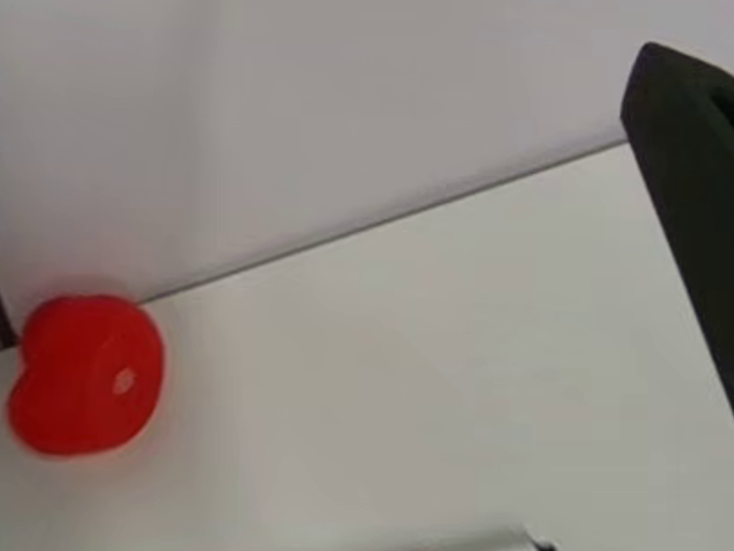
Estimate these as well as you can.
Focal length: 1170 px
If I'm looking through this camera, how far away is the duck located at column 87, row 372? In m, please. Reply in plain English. It's roughly 0.340 metres from the lens.
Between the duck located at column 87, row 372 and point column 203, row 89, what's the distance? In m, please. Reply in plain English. It's about 0.092 metres.
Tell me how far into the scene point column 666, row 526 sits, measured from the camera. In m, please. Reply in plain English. It's roughly 0.349 metres from the lens.
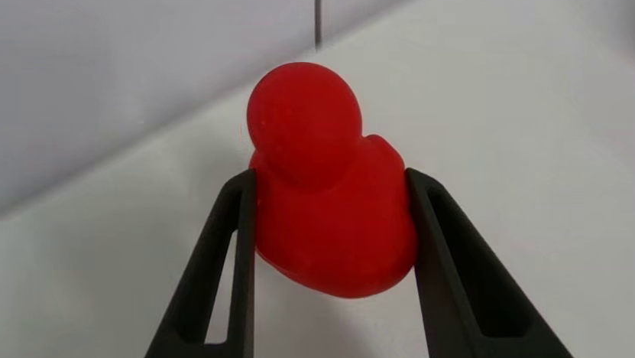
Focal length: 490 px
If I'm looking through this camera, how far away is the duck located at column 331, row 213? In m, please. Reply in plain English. It's roughly 0.114 metres from the lens.
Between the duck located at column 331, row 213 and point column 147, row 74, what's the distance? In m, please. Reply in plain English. It's about 0.137 metres.
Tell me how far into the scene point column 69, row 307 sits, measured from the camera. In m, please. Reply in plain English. It's roughly 0.185 metres from the lens.
